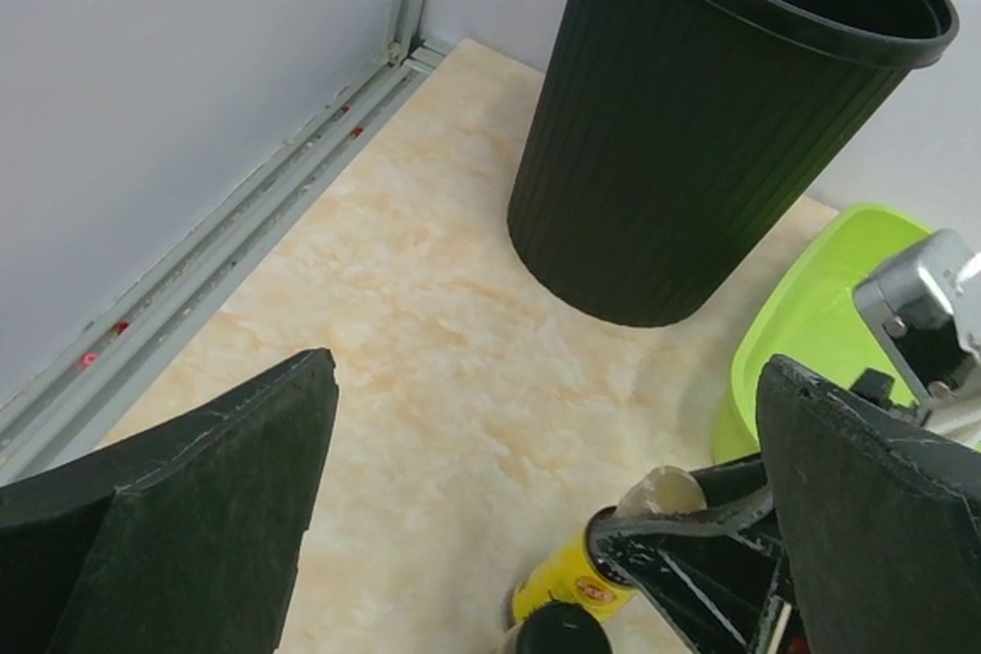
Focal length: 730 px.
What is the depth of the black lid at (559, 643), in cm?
29.5
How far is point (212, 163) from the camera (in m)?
0.546
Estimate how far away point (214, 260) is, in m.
0.521
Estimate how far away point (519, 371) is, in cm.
50.2
